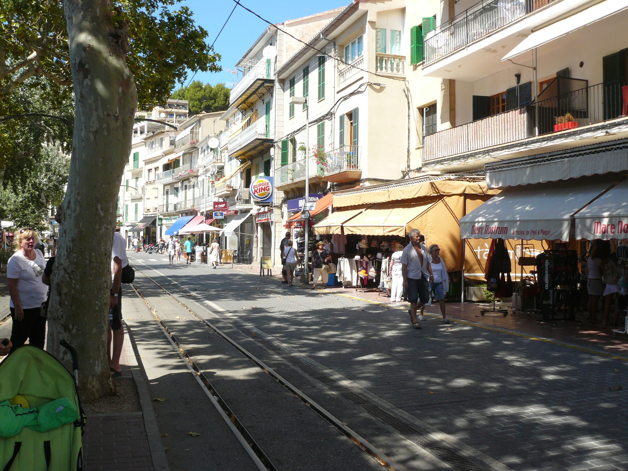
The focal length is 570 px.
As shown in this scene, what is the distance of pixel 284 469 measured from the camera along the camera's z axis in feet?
13.8

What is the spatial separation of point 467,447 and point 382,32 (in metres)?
21.0

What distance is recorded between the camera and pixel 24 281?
6.29 meters

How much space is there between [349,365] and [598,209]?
5440 mm

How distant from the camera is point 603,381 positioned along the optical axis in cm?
670

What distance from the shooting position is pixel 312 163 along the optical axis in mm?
27391

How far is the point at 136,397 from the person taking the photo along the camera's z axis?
18.1ft

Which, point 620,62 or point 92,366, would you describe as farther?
point 620,62

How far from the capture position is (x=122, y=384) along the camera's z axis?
5.97 m

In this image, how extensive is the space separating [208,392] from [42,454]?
311 centimetres

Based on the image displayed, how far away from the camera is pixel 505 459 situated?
14.3 feet

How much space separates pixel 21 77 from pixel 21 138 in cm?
1007

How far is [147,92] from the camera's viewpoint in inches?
579

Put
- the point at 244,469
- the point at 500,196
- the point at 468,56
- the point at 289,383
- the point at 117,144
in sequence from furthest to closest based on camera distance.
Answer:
1. the point at 468,56
2. the point at 500,196
3. the point at 289,383
4. the point at 117,144
5. the point at 244,469

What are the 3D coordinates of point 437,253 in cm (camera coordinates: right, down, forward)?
(253, 37, 1169)

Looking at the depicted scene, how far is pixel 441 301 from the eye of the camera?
11.3 metres

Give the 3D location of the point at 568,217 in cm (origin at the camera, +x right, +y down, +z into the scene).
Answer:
(460, -32, 1032)

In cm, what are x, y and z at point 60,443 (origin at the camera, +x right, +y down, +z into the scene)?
(-143, 117, 321)

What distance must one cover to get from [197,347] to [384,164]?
1570cm

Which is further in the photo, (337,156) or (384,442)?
(337,156)

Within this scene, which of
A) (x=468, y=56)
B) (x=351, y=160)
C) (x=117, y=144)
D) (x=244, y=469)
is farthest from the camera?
(x=351, y=160)

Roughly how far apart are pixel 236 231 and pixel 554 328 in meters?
31.6
